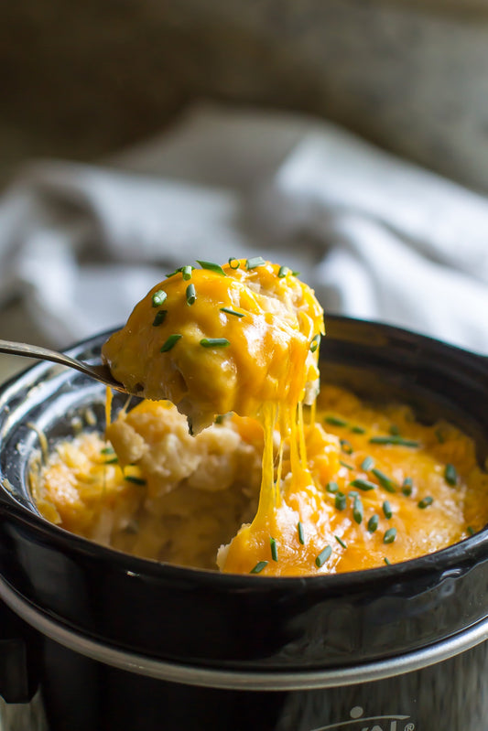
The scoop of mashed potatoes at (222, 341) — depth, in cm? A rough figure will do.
Estimated at 47 cm.
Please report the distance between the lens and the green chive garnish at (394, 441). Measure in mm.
About 587 mm.
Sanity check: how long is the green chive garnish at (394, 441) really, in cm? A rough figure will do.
About 2 cm.
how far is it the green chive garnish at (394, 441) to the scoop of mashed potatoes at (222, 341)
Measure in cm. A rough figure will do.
Around 14 cm.
